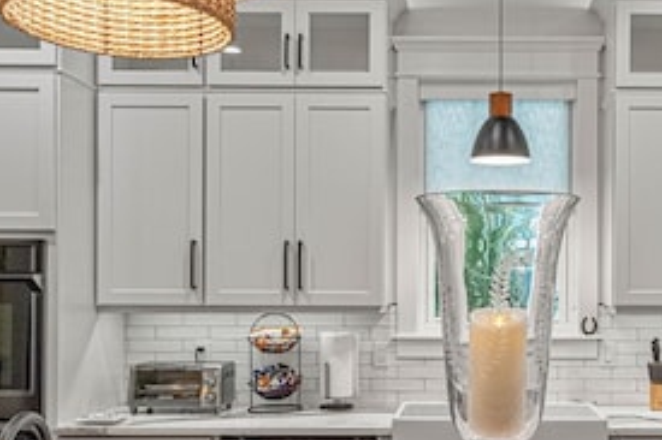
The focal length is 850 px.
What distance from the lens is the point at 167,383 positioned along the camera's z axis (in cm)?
364

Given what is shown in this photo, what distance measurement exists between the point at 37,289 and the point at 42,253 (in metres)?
0.14

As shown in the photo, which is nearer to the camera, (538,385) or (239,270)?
(538,385)

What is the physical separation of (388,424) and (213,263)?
3.25 feet

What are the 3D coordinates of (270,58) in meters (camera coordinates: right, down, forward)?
(-0.23, -0.67, 3.67)

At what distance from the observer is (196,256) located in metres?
3.64

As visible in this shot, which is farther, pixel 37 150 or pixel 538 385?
pixel 37 150

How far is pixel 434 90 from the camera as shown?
391 centimetres

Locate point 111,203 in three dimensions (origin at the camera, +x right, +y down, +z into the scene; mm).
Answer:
(-876, -64, 3714)

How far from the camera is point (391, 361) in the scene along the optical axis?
382cm

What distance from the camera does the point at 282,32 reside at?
3642mm

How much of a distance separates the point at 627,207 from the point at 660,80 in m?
0.55

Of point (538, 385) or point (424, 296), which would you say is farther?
point (424, 296)

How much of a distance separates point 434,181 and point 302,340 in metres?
0.94

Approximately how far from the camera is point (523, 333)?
1238mm

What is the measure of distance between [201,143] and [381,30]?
884 millimetres

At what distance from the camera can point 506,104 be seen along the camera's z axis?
126 inches

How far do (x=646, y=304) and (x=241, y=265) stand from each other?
5.55ft

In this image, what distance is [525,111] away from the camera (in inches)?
154

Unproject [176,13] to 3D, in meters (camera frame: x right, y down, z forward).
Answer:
(-0.27, -0.37, 1.63)

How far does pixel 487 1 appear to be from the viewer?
3905 mm
